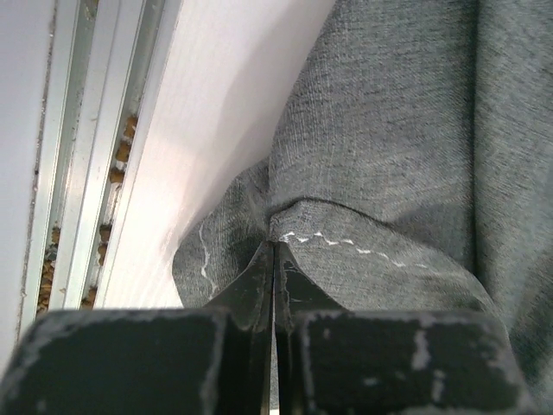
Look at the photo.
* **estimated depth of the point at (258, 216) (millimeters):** 150
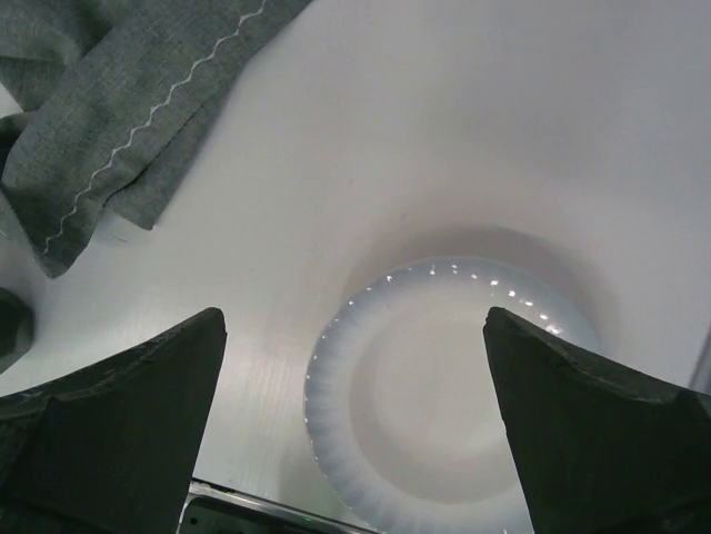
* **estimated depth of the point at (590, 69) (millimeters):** 303
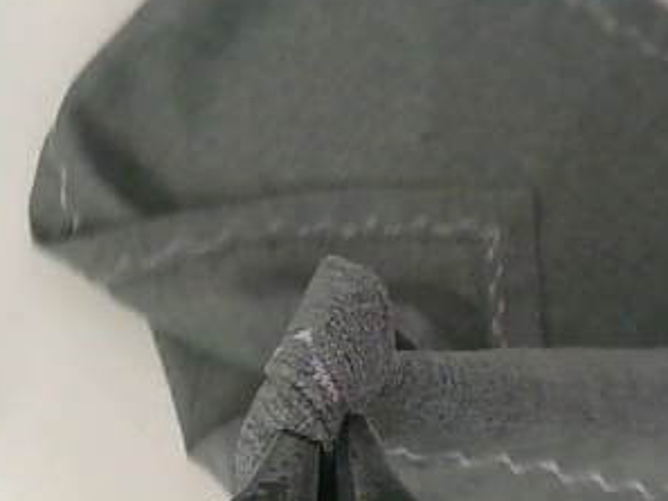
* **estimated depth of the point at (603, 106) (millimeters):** 425
